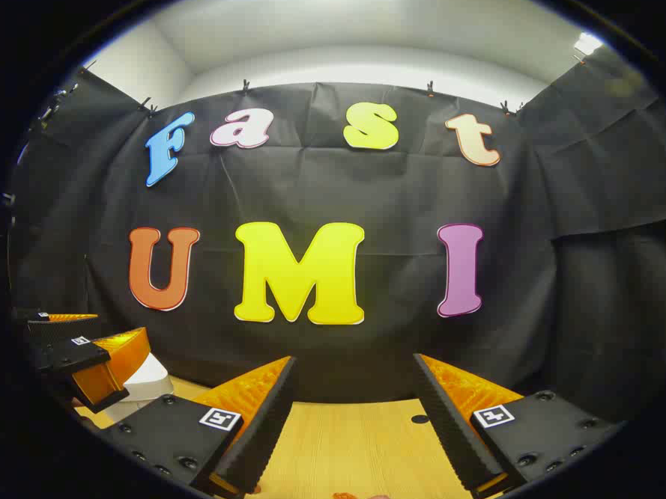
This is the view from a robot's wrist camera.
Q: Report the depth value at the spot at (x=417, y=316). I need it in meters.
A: Maybe 0.629m.
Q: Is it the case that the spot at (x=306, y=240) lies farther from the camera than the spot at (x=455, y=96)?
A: No
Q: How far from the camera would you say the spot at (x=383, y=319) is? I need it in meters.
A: 0.628m from the camera.
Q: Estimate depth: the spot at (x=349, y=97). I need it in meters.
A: Its depth is about 0.776m.
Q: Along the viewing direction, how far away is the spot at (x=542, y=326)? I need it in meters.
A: Estimated at 0.588m.
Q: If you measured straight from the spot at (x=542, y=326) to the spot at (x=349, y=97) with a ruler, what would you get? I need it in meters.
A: About 1.250m.
